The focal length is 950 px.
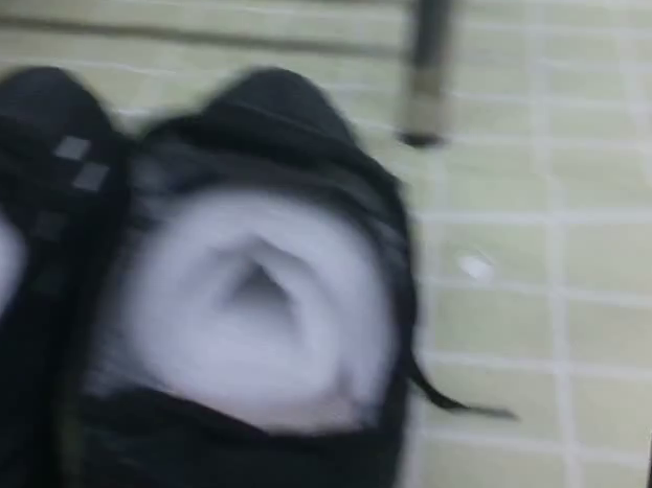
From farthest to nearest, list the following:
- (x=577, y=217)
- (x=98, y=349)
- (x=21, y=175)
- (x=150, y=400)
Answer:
(x=577, y=217)
(x=21, y=175)
(x=98, y=349)
(x=150, y=400)

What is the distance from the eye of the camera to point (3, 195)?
259 millimetres

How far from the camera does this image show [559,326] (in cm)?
33.6

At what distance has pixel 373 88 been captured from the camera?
0.470 metres

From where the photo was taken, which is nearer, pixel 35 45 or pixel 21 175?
pixel 21 175

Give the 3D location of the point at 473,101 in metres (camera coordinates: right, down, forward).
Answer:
(0.071, -0.069, 0.459)

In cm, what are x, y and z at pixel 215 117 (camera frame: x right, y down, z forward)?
(-2.6, -3.0, 22.6)

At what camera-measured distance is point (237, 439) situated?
0.170 metres

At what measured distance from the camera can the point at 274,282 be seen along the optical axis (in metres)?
0.266

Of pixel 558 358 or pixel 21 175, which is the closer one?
pixel 21 175

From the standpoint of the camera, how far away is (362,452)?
0.586 feet

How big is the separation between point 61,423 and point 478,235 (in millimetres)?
185

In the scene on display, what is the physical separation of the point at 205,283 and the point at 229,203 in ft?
0.098

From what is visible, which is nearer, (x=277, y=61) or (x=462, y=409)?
(x=462, y=409)

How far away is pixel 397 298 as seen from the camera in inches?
9.36

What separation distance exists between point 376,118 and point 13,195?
0.721 ft

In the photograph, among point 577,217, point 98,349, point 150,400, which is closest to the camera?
point 150,400

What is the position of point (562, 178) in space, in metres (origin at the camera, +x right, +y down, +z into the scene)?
(0.100, -0.028, 0.401)

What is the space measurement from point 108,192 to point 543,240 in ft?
0.548

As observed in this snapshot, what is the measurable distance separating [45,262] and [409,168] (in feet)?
0.629

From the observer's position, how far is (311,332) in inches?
10.73

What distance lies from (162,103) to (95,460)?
0.292 meters

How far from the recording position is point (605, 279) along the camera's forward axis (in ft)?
1.159
